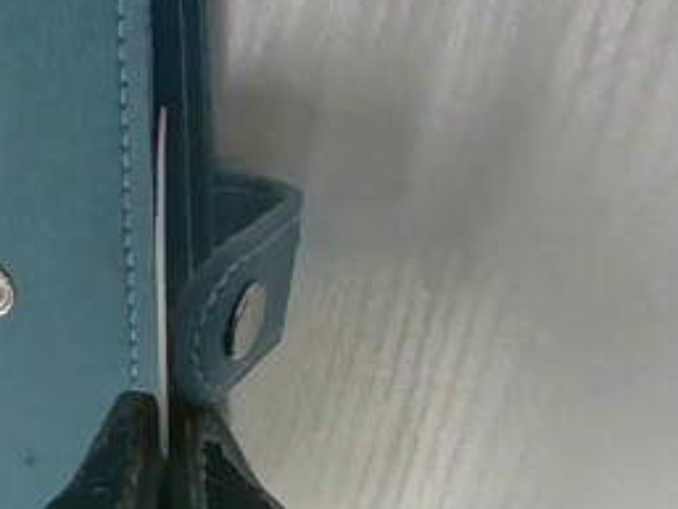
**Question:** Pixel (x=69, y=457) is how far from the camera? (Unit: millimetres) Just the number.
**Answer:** 170

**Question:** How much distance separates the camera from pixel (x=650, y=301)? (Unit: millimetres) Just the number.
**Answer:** 174

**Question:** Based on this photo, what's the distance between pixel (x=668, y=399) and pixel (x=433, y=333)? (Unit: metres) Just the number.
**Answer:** 0.036

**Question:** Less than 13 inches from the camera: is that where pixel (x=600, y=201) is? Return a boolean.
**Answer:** true

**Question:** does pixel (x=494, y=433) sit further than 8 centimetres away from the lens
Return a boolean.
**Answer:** true

